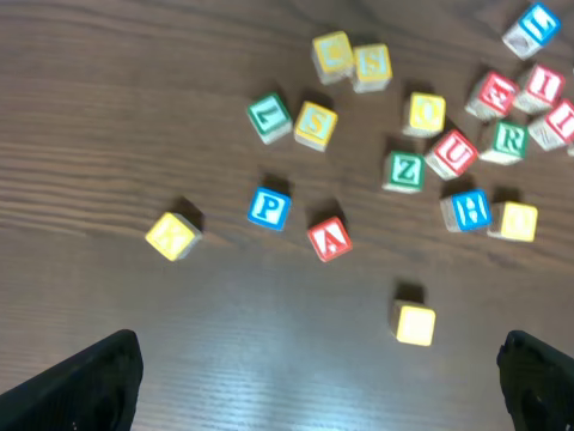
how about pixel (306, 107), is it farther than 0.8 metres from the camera no
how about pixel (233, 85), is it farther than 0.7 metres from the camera no
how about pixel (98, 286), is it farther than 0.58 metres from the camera no
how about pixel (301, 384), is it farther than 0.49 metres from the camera no
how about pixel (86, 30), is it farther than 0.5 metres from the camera no
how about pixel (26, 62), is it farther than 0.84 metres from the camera no
